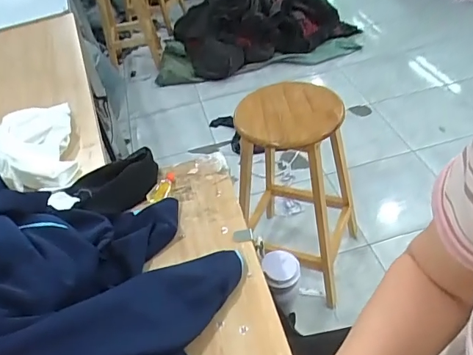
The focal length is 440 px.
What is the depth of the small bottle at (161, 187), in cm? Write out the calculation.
Edge pixels: (174, 173), (148, 202)
True size ≈ 6.8 cm
Size in the image = √((174 − 148)² + (202 − 173)²) = 39 px
Depth = focal length × true size / size in the image = 440 × 6.8 / 39 = 76.7 cm
